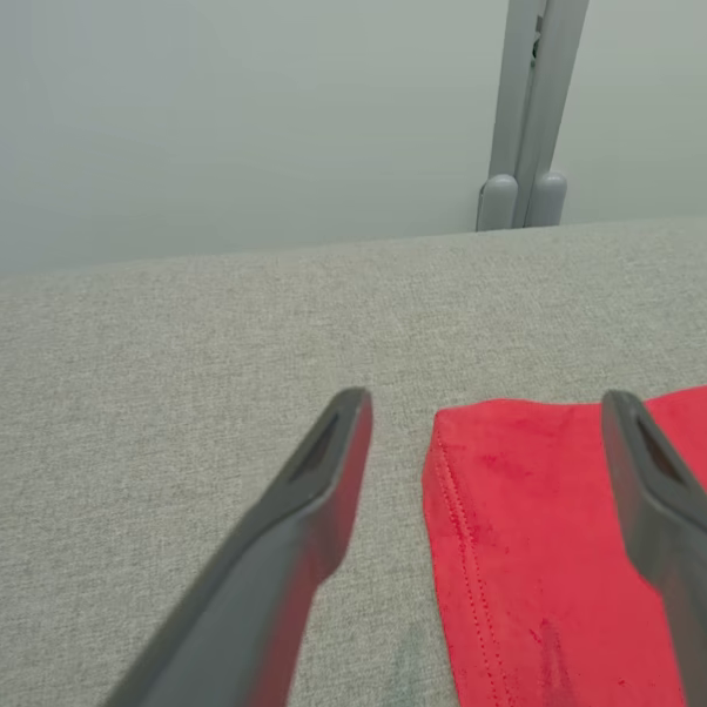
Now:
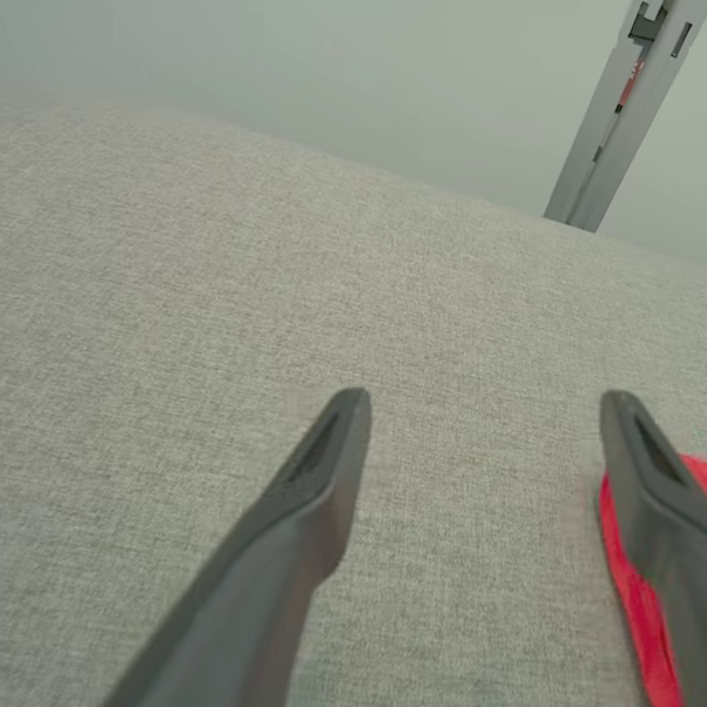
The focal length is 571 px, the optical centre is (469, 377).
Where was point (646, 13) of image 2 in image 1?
out of view
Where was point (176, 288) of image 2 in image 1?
hidden
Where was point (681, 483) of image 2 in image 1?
on the gripper
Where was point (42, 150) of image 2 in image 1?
out of view
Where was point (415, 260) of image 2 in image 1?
[402, 441]
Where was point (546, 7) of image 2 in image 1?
out of view
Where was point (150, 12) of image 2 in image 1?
out of view
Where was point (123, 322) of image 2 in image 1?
out of view
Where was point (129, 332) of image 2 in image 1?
out of view
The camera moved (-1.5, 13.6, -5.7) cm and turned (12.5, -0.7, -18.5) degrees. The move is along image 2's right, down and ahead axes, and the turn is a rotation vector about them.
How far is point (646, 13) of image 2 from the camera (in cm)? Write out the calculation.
In image 1: out of view, so can't triangulate
Estimated depth ≈ 59.2 cm
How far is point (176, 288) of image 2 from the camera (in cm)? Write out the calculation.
In image 1: hidden, so can't triangulate
Estimated depth ≈ 23.5 cm
